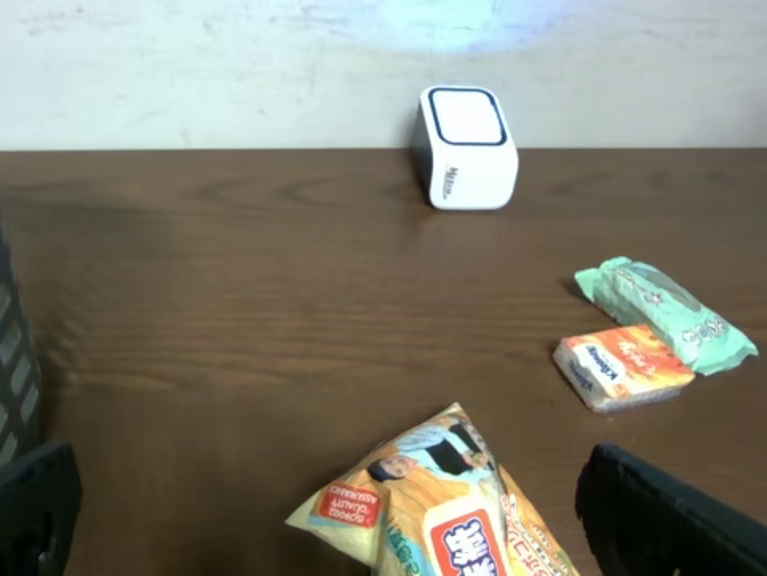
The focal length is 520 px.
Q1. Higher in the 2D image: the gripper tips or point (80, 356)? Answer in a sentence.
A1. In the 2D image, point (80, 356) appears higher than the gripper tips.

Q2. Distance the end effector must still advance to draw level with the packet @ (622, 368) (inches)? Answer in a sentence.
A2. In the gripper's forward direction, the gap from the tips to the packet @ (622, 368) measures 8.7 in.

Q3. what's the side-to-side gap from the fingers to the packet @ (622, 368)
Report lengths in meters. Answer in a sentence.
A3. The lateral move that lines the hand up with the packet @ (622, 368) is 0.201 m to the right.

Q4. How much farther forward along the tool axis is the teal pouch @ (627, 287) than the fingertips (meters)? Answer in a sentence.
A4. Looking down the gripper's axis, the fingertips are behind the teal pouch @ (627, 287) by 0.300 m.

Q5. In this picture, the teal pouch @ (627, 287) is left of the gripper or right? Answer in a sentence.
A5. Relative to my fingers, the teal pouch @ (627, 287) is on my right.

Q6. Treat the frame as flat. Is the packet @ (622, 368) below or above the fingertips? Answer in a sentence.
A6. In the frame, the packet @ (622, 368) is above the fingertips.

